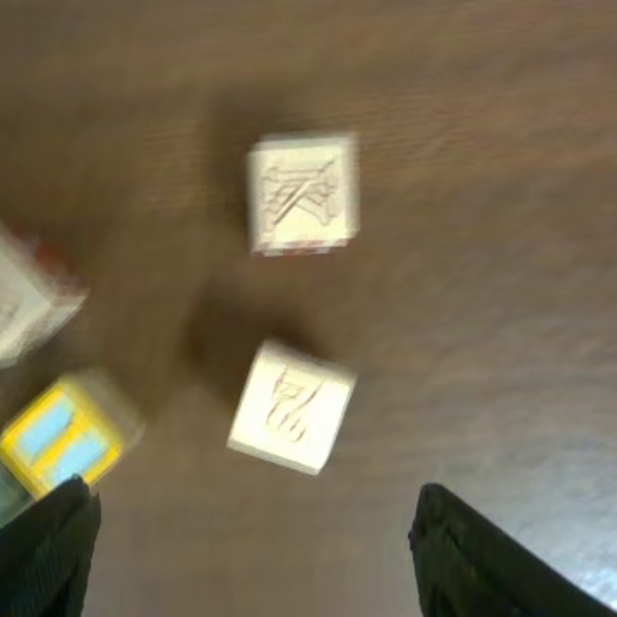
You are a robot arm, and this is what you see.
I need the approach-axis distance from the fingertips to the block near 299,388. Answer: 7 cm ahead.
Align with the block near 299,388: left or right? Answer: It's right for the block near 299,388.
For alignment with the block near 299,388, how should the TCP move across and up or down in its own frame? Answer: You'd move 1 cm to the right and 2 cm down.
